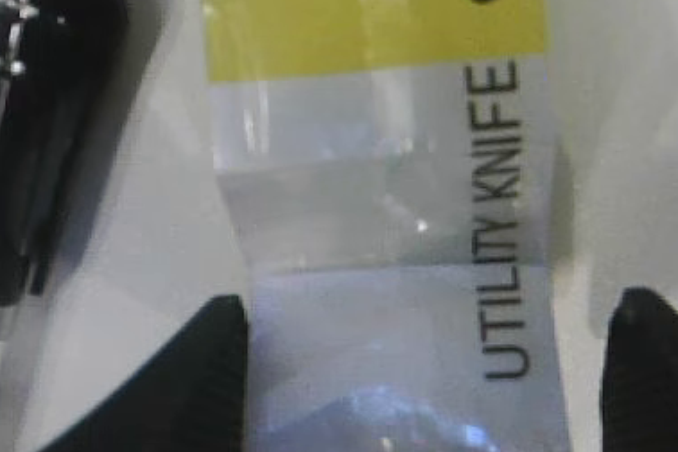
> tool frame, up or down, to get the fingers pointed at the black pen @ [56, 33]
You'd move up.
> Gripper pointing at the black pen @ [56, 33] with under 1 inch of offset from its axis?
Nope.
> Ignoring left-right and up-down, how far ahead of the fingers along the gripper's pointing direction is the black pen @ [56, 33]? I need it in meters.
0.008 meters or so.
